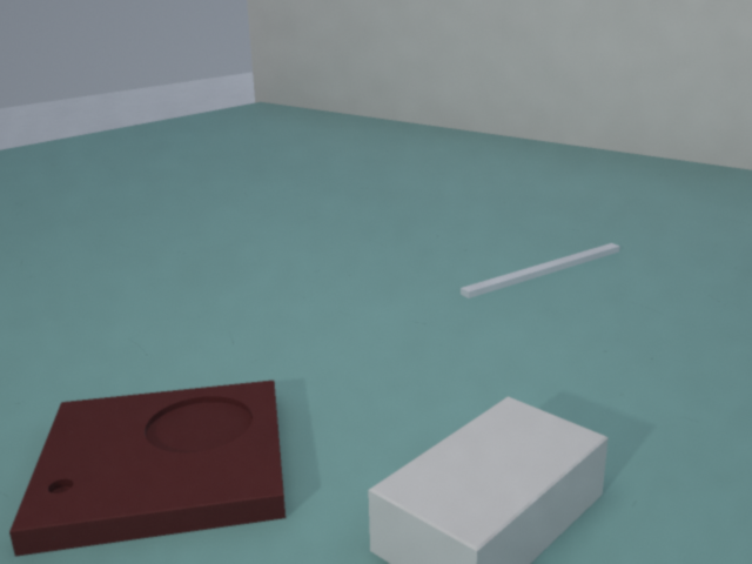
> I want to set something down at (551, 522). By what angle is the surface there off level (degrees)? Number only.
90
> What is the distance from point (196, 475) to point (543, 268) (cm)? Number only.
31
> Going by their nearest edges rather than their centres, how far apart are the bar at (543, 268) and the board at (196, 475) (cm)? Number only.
17
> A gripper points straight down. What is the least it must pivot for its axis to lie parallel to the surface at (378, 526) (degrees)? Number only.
0
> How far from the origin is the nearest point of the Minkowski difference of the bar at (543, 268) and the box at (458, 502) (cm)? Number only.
18
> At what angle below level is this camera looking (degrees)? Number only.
22
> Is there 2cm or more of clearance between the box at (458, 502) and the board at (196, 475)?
Yes.
